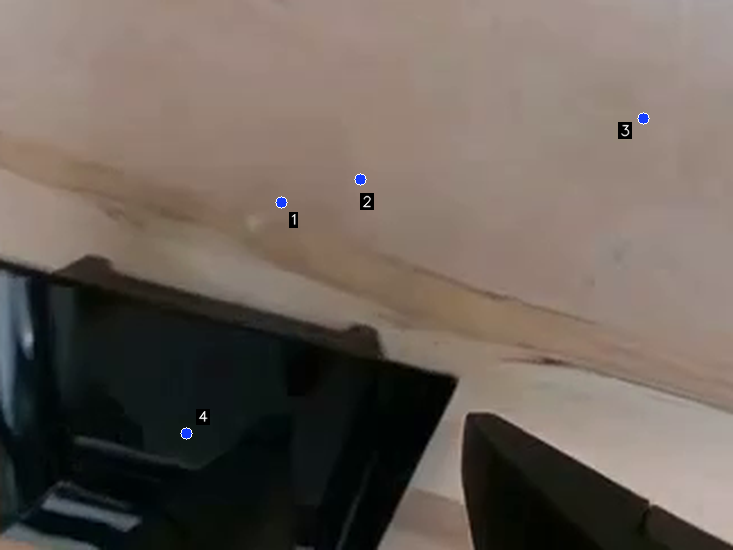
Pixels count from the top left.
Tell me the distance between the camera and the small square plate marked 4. Relative to the camera, the small square plate marked 4 sits at a depth of 11.3 cm.
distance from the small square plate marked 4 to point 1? The vector from the small square plate marked 4 to point 1 has a length of 4.2 cm.
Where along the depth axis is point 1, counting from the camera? From the lens, point 1 is about 9.8 cm away.
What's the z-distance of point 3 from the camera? Looking through the camera, point 3 is about 8.7 cm away.
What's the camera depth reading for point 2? The depth of point 2 is 9.4 cm.
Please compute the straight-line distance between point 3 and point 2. Point 2 lies at a distance from point 3 of about 3.4 cm.
